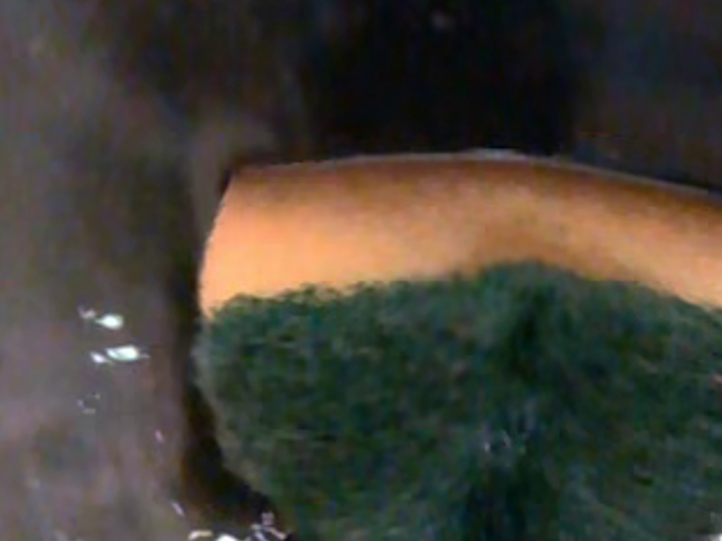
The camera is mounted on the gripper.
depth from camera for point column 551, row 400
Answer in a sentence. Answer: Relative to the camera, point column 551, row 400 sits at a depth of 2.7 inches.
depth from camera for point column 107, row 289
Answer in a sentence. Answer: Relative to the camera, point column 107, row 289 sits at a depth of 3.6 inches.
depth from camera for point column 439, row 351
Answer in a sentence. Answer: Relative to the camera, point column 439, row 351 sits at a depth of 2.6 inches.
